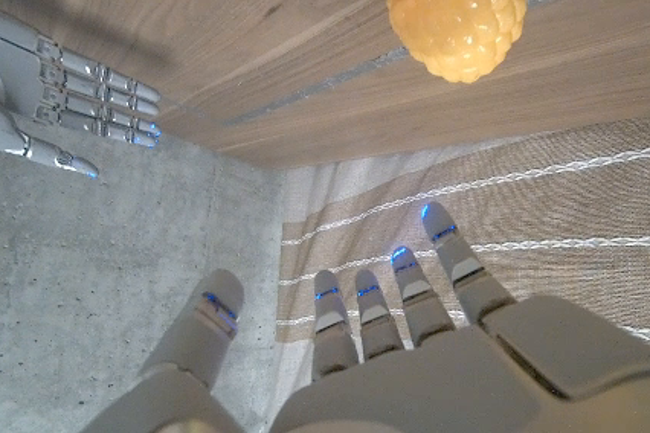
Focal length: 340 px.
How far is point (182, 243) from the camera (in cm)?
87.2
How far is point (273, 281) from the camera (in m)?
1.054
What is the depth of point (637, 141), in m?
0.444
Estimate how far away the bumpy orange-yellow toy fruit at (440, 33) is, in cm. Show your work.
Real size ≈ 8.8 cm
Endpoints: (397, 33), (519, 33)
Size in pixels = 519 − 397 = 122 px
Distance = focal length × real size / size in pixels = 340 × 8.8 / 122 = 24.5 cm
